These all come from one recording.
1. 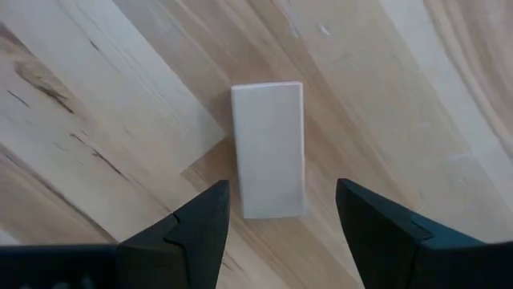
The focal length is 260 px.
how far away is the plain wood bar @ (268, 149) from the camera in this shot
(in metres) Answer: Estimated at 0.117 m.
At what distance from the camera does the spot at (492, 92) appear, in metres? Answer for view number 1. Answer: Depth: 0.124 m.
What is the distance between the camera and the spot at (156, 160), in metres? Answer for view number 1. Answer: Estimated at 0.135 m.
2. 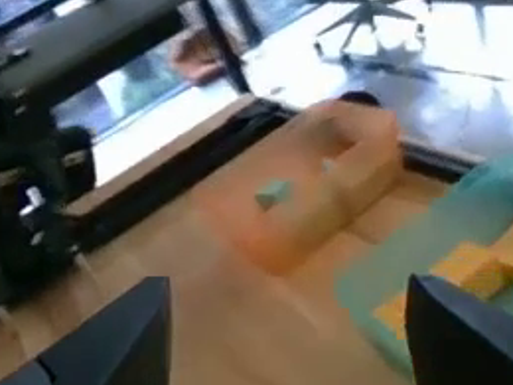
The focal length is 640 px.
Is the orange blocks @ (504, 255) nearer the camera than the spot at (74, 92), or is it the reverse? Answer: It looks like the orange blocks @ (504, 255) is nearer.
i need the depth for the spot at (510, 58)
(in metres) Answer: 2.823 m from the camera.
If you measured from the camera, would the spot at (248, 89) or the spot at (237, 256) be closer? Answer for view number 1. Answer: The spot at (248, 89).
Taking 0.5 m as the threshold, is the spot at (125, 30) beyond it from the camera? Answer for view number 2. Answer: yes
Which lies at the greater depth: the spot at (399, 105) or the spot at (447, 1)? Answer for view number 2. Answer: That would be the spot at (447, 1).
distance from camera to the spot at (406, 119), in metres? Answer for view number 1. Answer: Around 0.128 m.
